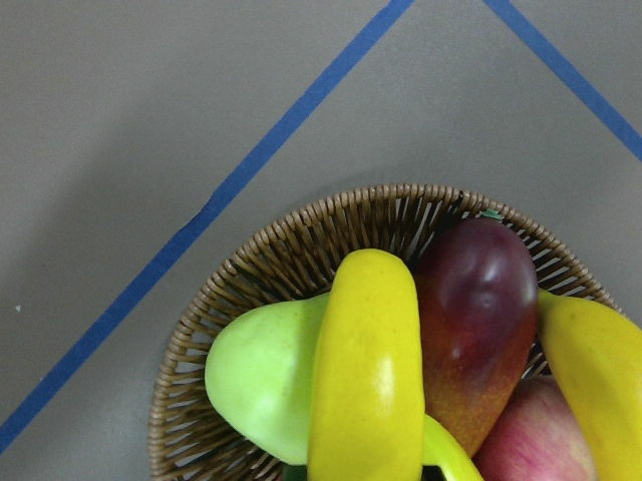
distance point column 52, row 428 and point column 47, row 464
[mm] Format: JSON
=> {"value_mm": 20}
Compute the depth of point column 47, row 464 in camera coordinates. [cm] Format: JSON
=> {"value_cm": 24.9}
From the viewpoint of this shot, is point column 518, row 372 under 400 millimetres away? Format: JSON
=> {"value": true}
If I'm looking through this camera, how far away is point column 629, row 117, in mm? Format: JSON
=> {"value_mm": 260}
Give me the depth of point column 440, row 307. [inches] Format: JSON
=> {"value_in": 7.3}
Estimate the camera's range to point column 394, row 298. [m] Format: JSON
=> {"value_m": 0.158}
